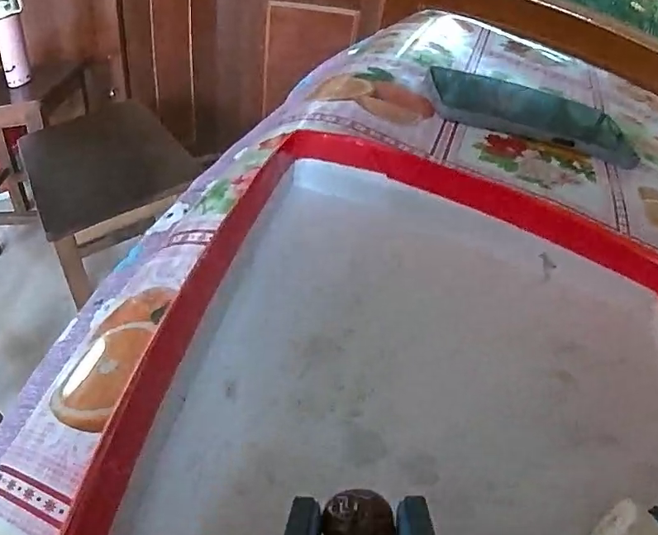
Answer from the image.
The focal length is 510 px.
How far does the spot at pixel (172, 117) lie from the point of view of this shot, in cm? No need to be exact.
About 135 centimetres from the camera.
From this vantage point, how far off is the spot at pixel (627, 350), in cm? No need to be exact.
I'd estimate 19 centimetres.
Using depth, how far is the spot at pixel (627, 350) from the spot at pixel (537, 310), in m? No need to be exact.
Somewhere around 0.05 metres.
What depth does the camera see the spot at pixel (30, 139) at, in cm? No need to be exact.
It's about 84 centimetres away.
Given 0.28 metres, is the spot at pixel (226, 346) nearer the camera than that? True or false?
true
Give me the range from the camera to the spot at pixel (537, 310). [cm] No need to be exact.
Roughly 20 centimetres.
